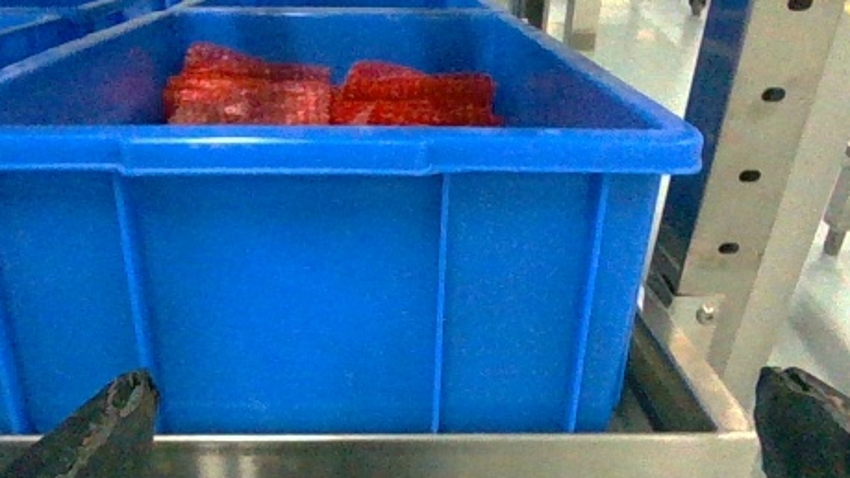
**Question:** How far off is the blue bin at 308,278 from whoever took this picture? Roughly is fine. Write numbers in words.
**Answer:** thirty-three centimetres

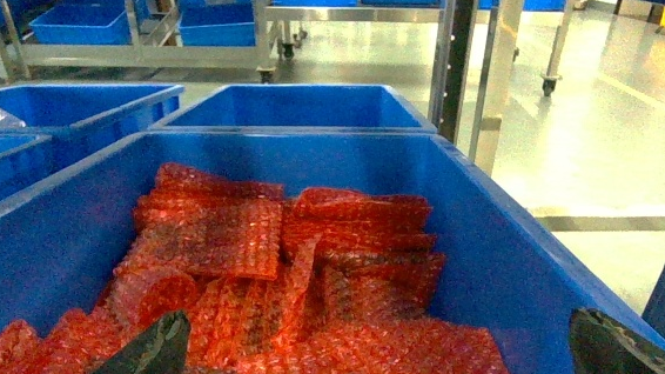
**Question:** How far off is the large blue bin at 28,249 from whoever took this picture? Roughly is fine. Write numbers in words.
**Answer:** thirty-two centimetres

